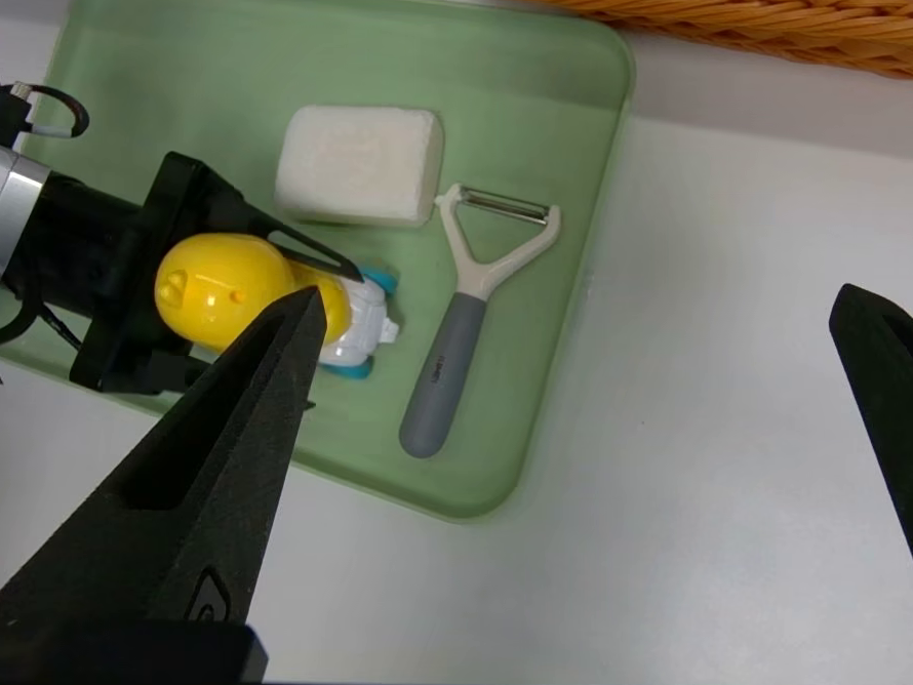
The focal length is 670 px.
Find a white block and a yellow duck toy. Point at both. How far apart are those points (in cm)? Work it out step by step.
White block: at (359, 165), depth ≈ 34.8 cm
Yellow duck toy: at (215, 289), depth ≈ 26.0 cm
Offset in the image plane ≈ 8.0 cm
Depth offset = 34.8 − 26.0 = 8.8 cm
Distance = √(offset in the image plane² + depth offset²) = √(8.0² + 8.8²) = 11.9 cm
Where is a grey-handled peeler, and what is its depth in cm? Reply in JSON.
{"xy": [462, 332], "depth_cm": 33.3}
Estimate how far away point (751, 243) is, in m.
0.32
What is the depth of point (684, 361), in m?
0.32
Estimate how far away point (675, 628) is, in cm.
30.8
